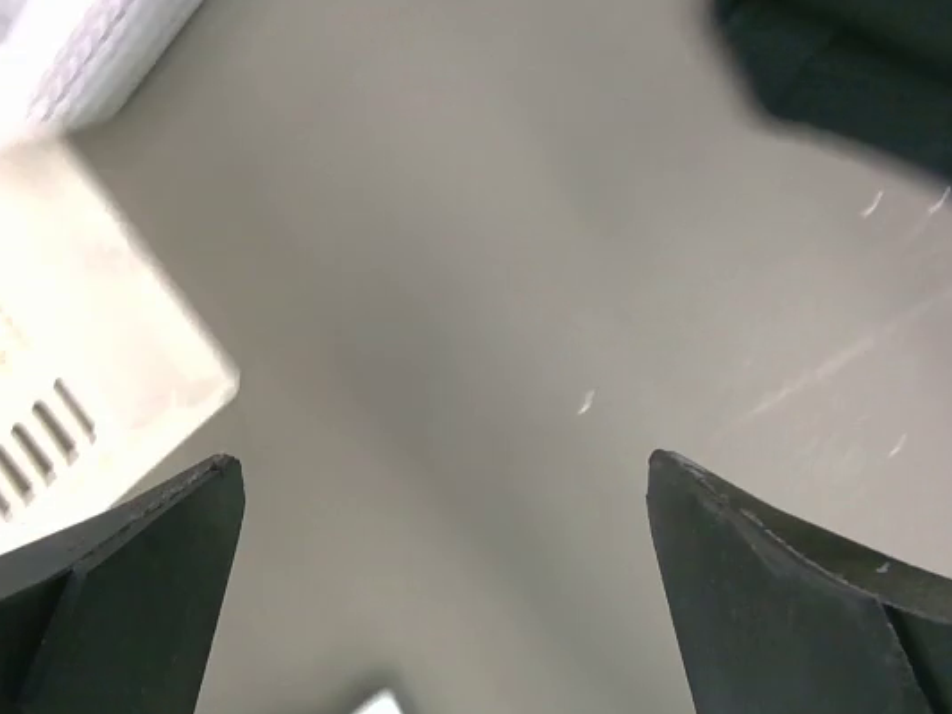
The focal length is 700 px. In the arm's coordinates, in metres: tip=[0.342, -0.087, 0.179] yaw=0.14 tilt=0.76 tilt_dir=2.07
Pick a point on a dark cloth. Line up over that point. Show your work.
Dark cloth: at (870, 47)
Spot straight below the gripper: (566, 362)
Gap right in the picture ≈ 0.101 m
Gap up in the picture ≈ 0.112 m
Picture right, in the arm's axes = (cos(yaw), sin(yaw)) = (cos(0.14), sin(0.14)) = (0.990, 0.140)
Picture up, in the arm's axes = (-sin(yaw), cos(yaw)) = (-0.140, 0.990)
Move = gap right × picture right + gap up × picture up = 0.101 × (0.990, 0.140) + 0.112 × (-0.140, 0.990) = (0.084, 0.125) m
Target = tip + move = (0.342, -0.087) + (0.084, 0.125) = (0.426, 0.038) m
Distance to move = √(0.084² + 0.125²) = 0.151 m
Already lined up (within 0.02 m)? 0.151 ≥ 0.02, so no
